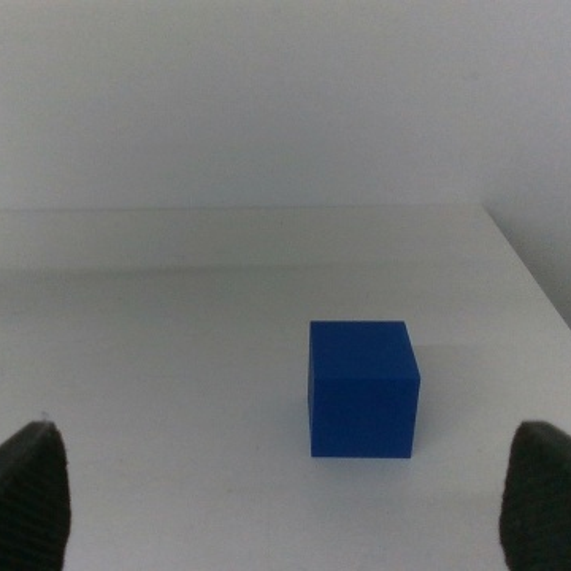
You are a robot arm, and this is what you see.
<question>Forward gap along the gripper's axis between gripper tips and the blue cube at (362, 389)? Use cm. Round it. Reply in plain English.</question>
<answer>The remaining forward travel before the fingers are even with the blue cube at (362, 389) is 20 centimeters.</answer>
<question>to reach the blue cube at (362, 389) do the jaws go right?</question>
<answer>yes</answer>
